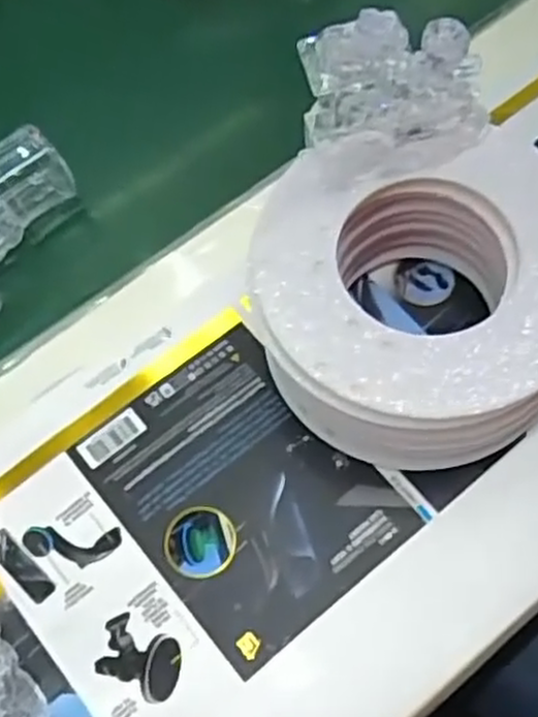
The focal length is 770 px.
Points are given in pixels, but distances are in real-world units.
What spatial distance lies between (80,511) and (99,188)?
353 mm

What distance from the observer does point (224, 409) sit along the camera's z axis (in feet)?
1.62

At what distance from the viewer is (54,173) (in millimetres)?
565

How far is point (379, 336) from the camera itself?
412mm

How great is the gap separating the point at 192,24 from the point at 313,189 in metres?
0.30

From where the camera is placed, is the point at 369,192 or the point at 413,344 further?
the point at 369,192

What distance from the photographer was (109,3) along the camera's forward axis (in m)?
0.67

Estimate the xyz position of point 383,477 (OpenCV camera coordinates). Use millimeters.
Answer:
(72, 76, 467)

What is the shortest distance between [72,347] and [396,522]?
0.24 m

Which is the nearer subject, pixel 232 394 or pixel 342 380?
pixel 342 380

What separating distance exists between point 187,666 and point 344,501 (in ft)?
0.44

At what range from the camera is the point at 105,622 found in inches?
17.57

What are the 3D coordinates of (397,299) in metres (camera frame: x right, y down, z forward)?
(0.089, -0.038, 0.522)

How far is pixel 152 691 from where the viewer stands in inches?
16.83

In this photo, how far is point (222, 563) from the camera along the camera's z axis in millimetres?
454

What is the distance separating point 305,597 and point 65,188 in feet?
1.10

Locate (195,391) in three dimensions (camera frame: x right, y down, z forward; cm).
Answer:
(-4.6, 2.4, 50.3)

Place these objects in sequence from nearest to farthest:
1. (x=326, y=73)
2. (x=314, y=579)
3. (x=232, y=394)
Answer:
(x=326, y=73), (x=314, y=579), (x=232, y=394)

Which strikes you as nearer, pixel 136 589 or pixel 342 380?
pixel 342 380

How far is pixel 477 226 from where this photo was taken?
47.0 centimetres

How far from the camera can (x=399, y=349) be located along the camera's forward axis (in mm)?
408

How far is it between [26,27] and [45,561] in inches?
17.47

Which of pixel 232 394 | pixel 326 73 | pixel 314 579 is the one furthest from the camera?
pixel 232 394
